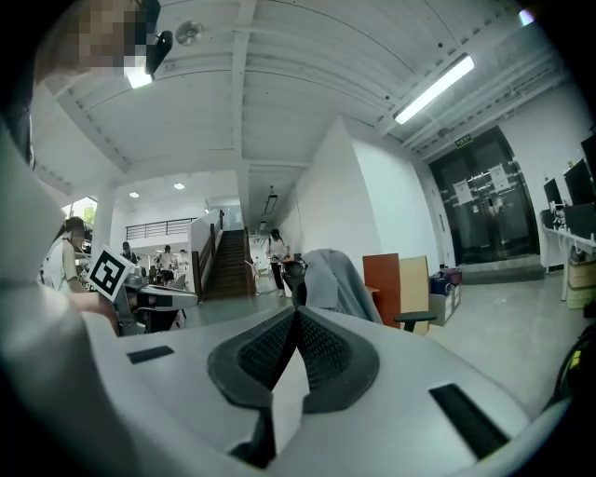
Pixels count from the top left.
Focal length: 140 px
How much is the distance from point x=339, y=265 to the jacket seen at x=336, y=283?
roughly 0.18 metres

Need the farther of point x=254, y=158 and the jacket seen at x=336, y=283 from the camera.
point x=254, y=158

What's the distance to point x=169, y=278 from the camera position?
roughly 3.27 metres

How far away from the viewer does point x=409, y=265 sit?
roughly 1.14 metres

